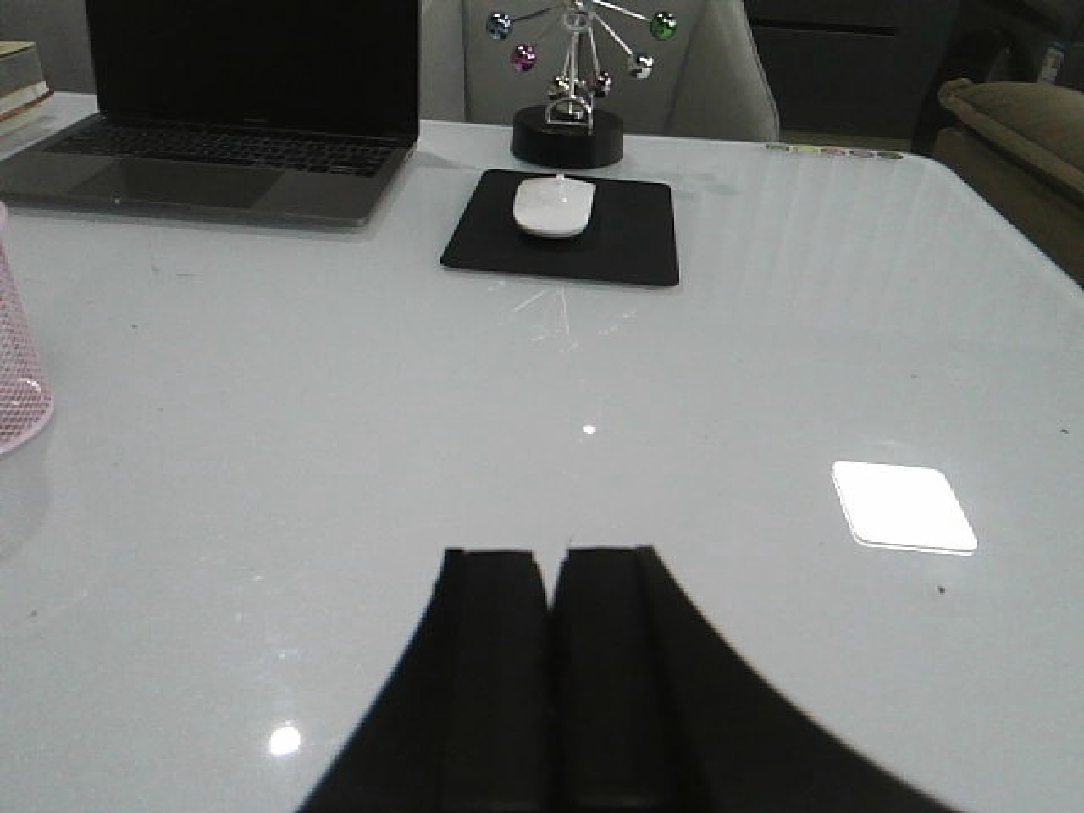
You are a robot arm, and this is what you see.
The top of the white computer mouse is 27 mm above the table.
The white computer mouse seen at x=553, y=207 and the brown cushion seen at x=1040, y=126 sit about 1060 mm from each other.
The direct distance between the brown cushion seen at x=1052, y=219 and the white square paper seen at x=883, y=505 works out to 1042 mm.
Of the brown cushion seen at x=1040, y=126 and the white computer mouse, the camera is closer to the white computer mouse.
